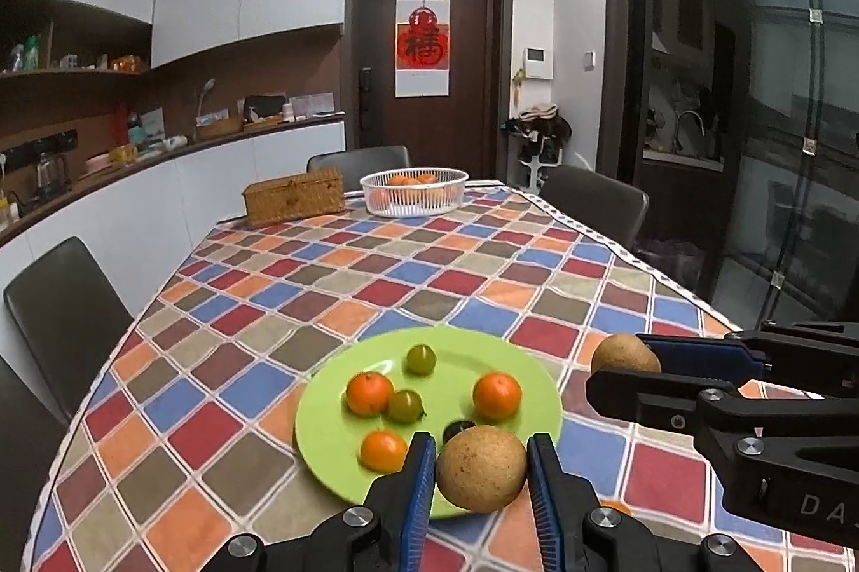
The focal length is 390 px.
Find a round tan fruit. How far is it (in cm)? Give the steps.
Position in the image: (483, 464)
Opposite edges: (440, 454), (523, 483)
Apparent size = sqrt((523 - 440)**2 + (483 - 454)**2) = 88 px
Real size ~ 2.7 cm
Depth = focal length * real size / apparent size = 390 * 2.7 / 88 = 12.0 cm
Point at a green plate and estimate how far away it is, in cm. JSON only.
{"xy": [327, 433], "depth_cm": 28.8}
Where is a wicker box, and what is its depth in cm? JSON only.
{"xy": [302, 195], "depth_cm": 82.4}
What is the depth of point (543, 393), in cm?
32.9
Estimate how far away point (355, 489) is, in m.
0.243
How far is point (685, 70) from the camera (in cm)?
207.2
